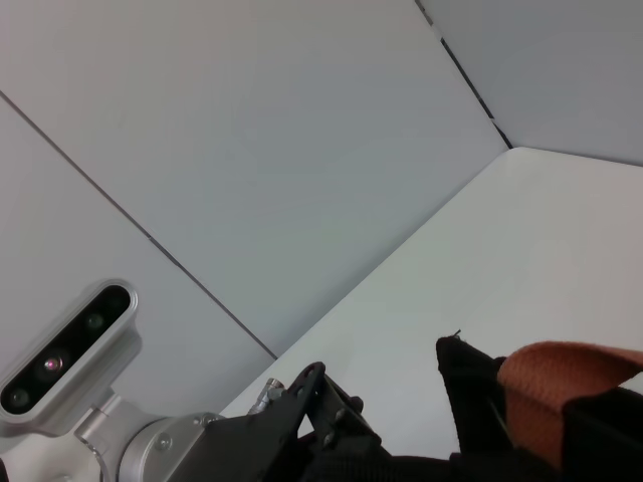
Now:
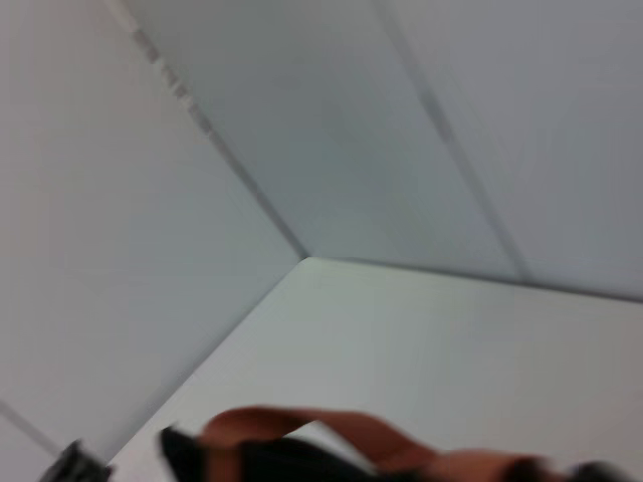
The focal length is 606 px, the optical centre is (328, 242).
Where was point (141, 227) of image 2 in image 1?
[333, 97]
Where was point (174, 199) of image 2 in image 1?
[370, 65]
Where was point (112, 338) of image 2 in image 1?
[298, 217]
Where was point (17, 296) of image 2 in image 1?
[209, 165]
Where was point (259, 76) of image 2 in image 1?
out of view
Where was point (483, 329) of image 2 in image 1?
out of view
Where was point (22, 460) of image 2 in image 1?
[211, 328]
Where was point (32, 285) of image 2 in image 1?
[224, 155]
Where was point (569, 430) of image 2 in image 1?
out of view
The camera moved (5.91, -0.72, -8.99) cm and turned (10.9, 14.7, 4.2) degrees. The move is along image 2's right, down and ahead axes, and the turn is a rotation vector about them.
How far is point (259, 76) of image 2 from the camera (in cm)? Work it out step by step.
In image 1: out of view, so can't triangulate
Depth ≈ 65.4 cm
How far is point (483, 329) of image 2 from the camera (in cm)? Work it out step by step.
In image 1: out of view, so can't triangulate
Depth ≈ 55.4 cm
